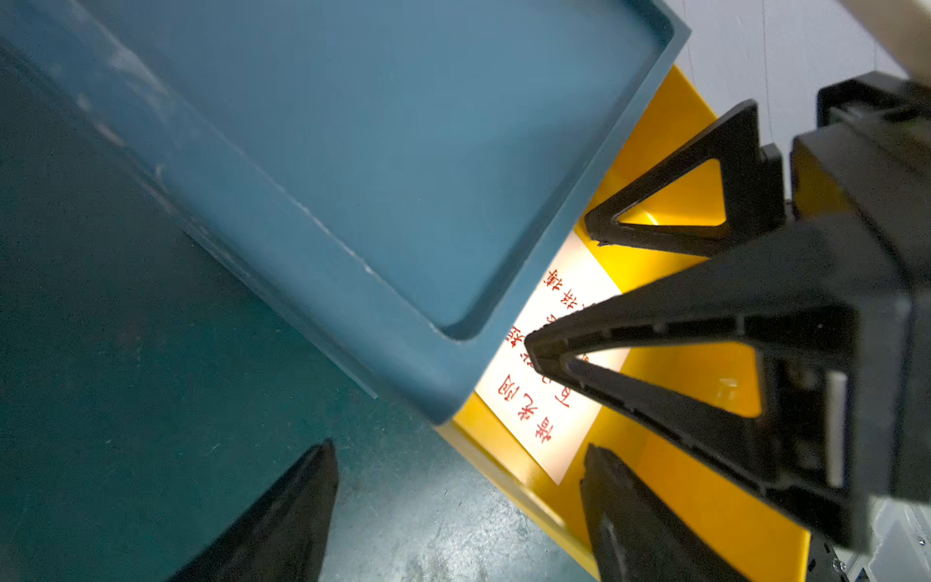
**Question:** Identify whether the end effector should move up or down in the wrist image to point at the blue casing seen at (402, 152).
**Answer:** Up

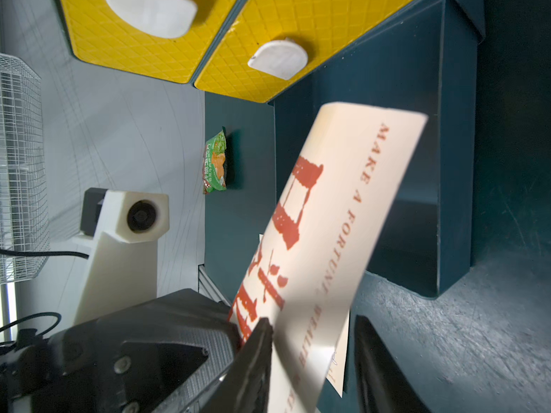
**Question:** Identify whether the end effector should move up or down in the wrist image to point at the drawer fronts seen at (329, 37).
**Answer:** Up

